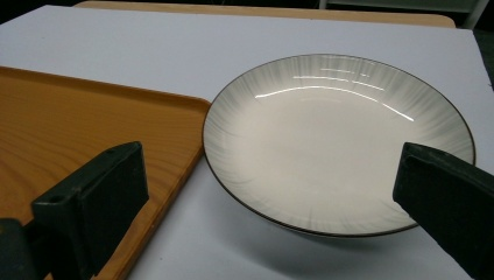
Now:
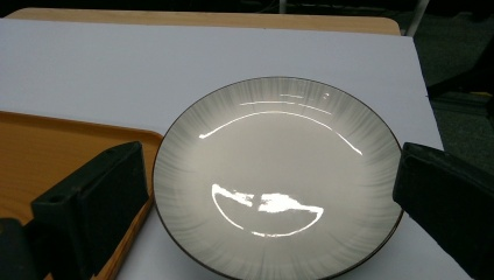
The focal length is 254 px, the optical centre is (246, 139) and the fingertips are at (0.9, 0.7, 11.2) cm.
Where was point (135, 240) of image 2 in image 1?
[183, 188]
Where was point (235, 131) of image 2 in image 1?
[282, 102]
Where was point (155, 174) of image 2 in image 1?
[205, 131]
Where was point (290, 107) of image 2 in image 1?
[340, 83]
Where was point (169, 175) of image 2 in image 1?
[218, 135]
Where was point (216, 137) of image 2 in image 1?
[262, 106]
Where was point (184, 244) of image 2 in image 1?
[235, 191]
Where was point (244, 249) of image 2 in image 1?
[291, 206]
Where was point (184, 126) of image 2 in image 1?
[233, 93]
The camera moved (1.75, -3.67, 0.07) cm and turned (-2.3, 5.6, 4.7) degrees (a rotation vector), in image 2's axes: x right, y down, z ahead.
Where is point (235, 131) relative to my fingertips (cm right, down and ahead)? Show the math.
In image 1: (282, 102)
Lens distortion: small
Corrected for the turn = (282, 102) rotated by (2.3, -5.6, -4.7) degrees = (254, 90)
Shift in y = 90 - 131 = -41 px
Pixels from centre = 90 - 139 = -49 px
Depth = (focal length · move down - pixels from centre · move ahead) / shift = (254 · (-3.67) - (-49) · 0.07) / (-41) = (-932.18 - (-3.43)) / (-41) = -928.75 / (-41) = 22.7 cm
Right of the camera = (x - centre x) · depth / focal length = (235 - 246) · 22.7 / 254 = -1.0 cm
Down from the camera = (y - centre y) · depth / focal length = (131 - 139) · 22.7 / 254 = -0.7 cm
From the fingertips = (right, down, depth) - fingertips = (-1.0, -0.7, 22.7) - (0.9, 0.7, 11.2) = (-1.9, -1.4, 11.5) cm
Between the fingers? no
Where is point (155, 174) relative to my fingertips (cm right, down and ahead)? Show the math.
In image 1: (205, 131)
Lens distortion: small
Corrected for the turn = (205, 131) rotated by (2.3, -5.6, -4.7) degrees = (178, 125)
Shift in y = 125 - 174 = -49 px
Pixels from centre = 125 - 139 = -14 px
Depth = (focal length · move down - pixels from centre · move ahead) / shift = (254 · (-3.67) - (-14) · 0.07) / (-49) = (-932.18 - (-0.98)) / (-49) = -931.2 / (-49) = 19.0 cm
Right of the camera = (x - centre x) · depth / focal length = (155 - 246) · 19.0 / 254 = -6.8 cm
Down from the camera = (y - centre y) · depth / focal length = (174 - 139) · 19.0 / 254 = 2.6 cm
From the fingertips = (right, down, depth) - fingertips = (-6.8, 2.6, 19.0) - (0.9, 0.7, 11.2) = (-7.7, 1.9, 7.8) cm
Between the fingers? no
